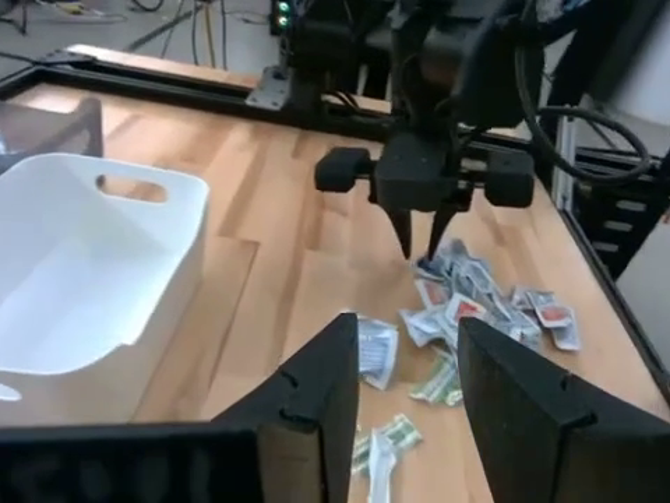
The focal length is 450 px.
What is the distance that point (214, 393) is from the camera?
31.2 cm

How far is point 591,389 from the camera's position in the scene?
0.220 feet

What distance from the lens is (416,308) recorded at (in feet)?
1.320

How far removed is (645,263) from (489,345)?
8.256ft

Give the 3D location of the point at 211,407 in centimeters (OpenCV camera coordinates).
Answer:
(-8.1, 10.3, 30.4)

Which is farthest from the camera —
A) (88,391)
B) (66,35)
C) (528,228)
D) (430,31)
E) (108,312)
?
(66,35)

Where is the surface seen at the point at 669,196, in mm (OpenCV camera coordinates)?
(530, -88, 671)

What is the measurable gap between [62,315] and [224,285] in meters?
0.117

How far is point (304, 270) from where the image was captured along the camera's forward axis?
0.423 m

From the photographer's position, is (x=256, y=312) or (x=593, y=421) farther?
(x=256, y=312)

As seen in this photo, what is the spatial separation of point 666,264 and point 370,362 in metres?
2.417

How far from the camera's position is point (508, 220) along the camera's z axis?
1.793 feet

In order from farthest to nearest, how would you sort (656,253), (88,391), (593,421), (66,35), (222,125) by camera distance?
1. (66,35)
2. (656,253)
3. (222,125)
4. (88,391)
5. (593,421)

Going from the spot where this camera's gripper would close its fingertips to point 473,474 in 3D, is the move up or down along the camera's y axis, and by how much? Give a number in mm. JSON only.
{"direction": "down", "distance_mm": 125}

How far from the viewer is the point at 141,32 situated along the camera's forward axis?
3.463m

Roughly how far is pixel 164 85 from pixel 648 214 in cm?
77.0

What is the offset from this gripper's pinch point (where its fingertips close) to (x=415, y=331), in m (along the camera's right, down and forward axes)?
(0.047, 0.046, 0.257)

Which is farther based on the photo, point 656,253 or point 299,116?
point 656,253

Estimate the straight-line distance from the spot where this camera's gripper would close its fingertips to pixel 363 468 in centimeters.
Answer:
20.8

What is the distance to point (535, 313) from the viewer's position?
0.410 meters

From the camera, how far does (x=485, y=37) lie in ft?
0.861

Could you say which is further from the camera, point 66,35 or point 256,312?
point 66,35

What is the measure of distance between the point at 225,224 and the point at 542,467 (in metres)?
0.427

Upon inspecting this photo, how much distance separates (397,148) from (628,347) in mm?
284

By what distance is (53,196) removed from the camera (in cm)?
37.2

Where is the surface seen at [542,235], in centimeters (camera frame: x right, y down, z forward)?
(25.2, -2.0, 53.1)

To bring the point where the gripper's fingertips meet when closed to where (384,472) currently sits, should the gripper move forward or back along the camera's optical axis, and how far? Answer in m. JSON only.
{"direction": "forward", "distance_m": 0.169}
